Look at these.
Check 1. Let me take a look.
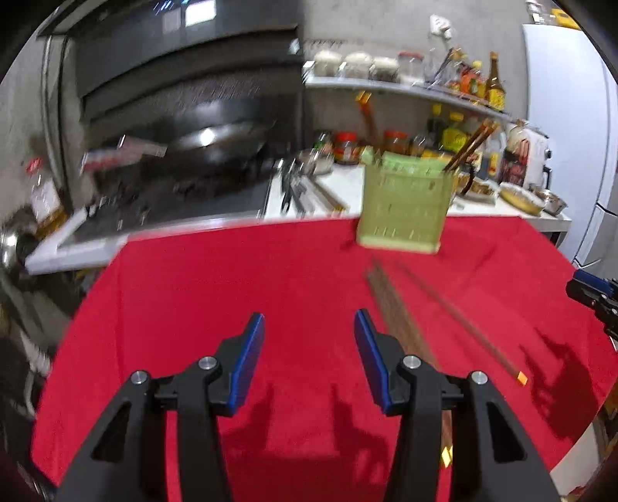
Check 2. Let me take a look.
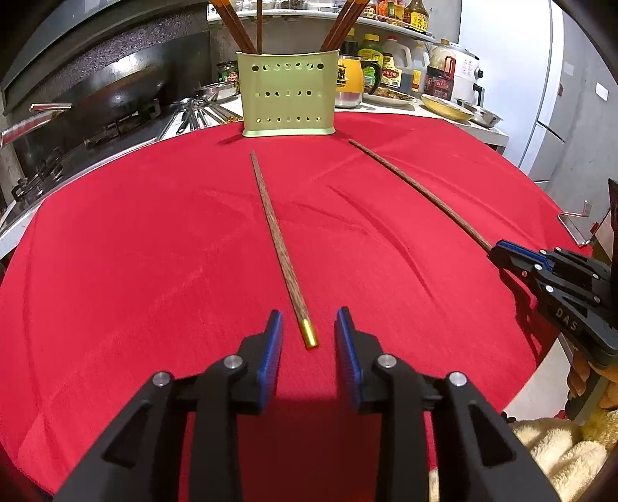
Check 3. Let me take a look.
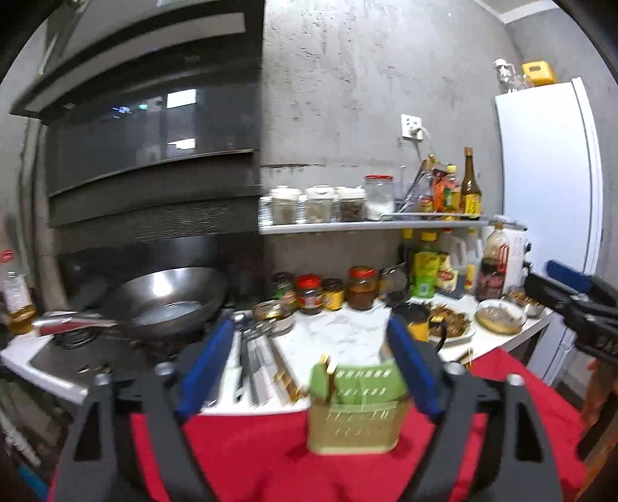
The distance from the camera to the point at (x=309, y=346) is 0.57 m.
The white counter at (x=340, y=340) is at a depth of 0.59 m.
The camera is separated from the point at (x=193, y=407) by 0.06 m.
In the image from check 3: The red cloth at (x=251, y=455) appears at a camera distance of 0.27 m.
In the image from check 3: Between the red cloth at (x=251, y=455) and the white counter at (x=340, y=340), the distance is 0.38 m.
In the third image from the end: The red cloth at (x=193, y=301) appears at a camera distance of 0.28 m.
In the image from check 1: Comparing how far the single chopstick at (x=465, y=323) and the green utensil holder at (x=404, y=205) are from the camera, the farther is the green utensil holder.
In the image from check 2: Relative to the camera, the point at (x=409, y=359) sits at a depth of 0.12 m.
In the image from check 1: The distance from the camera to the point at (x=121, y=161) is 0.34 m.
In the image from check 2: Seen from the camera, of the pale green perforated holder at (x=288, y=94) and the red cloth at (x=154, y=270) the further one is the pale green perforated holder.
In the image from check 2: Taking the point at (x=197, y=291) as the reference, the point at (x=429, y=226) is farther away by 0.05 m.
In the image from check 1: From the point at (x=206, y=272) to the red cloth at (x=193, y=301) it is 0.06 m.
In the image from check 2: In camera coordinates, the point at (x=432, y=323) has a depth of 0.13 m.
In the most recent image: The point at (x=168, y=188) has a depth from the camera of 0.59 m.
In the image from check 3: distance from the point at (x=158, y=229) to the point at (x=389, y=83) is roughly 0.93 m
